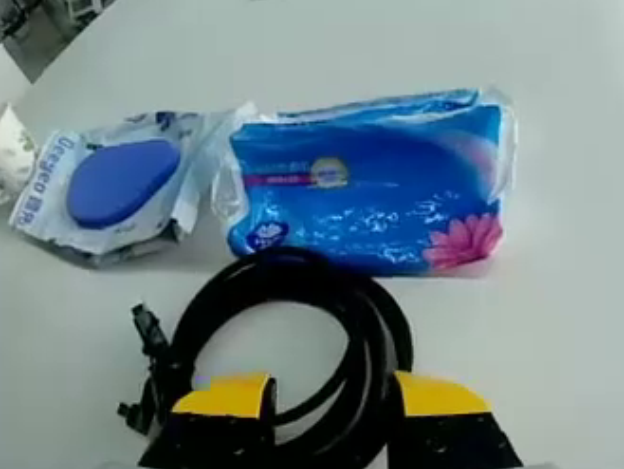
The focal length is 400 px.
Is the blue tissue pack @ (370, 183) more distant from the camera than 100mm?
yes
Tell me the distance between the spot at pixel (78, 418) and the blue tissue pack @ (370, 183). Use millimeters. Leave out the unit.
199
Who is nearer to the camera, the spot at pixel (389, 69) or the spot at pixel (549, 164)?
spot at pixel (549, 164)
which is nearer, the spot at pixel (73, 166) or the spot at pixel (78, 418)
spot at pixel (78, 418)
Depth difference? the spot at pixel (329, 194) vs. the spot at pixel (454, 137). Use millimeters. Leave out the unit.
26
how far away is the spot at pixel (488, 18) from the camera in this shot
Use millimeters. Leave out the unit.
251
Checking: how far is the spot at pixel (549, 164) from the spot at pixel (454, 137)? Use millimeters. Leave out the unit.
56
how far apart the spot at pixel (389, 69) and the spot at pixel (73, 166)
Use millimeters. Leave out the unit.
266
